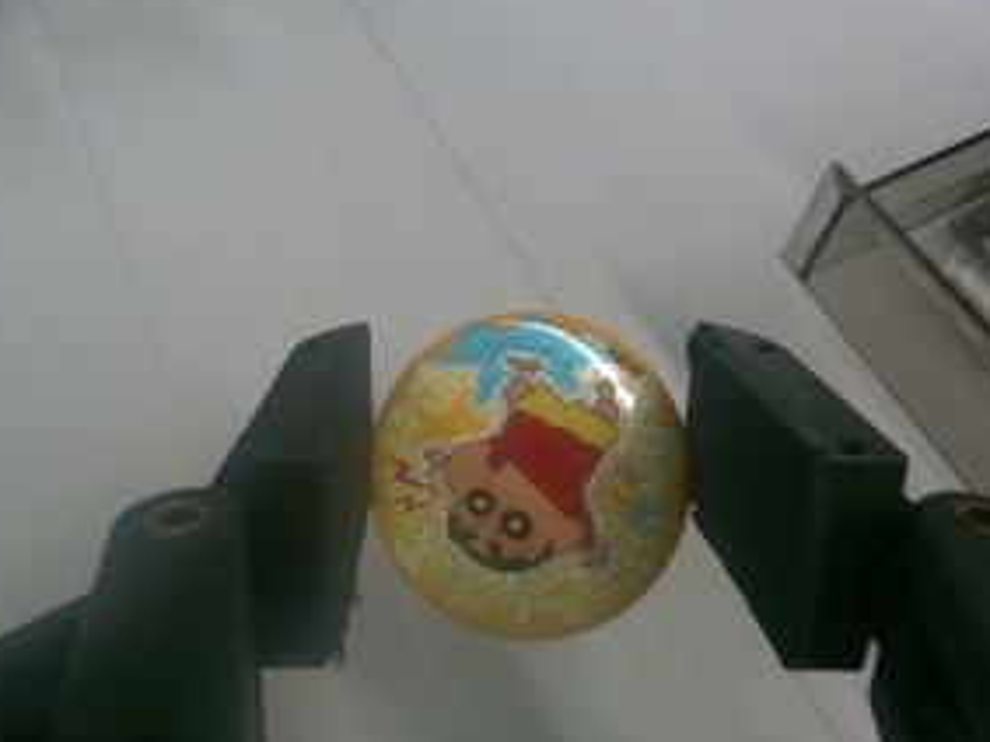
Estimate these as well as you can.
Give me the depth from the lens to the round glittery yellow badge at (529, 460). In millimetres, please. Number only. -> 85
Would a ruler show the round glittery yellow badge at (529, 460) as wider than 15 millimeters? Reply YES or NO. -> YES
